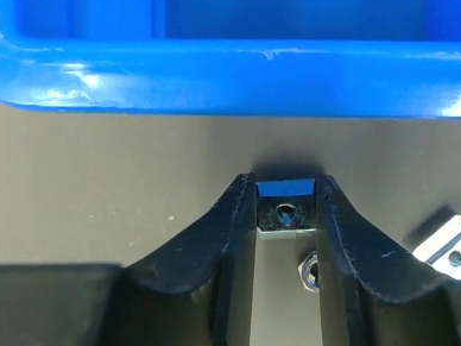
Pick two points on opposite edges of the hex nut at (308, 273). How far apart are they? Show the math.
Real size ≈ 1.2 cm
Edge pixels: (307, 255), (309, 290)
Size in the image = √((309 - 307)² + (290 - 255)²) = 35 px
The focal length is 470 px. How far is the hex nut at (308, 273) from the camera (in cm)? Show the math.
Distance from the camera = focal length × real size / size in the image = 470 × 1.2 / 35 = 16.1 cm
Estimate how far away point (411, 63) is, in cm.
6.4
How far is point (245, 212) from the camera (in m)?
0.117
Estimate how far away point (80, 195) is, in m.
0.155
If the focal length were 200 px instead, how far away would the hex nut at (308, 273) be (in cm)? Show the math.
Distance from the camera = focal length × real size / size in the image = 200 × 1.2 / 35 = 6.9 cm
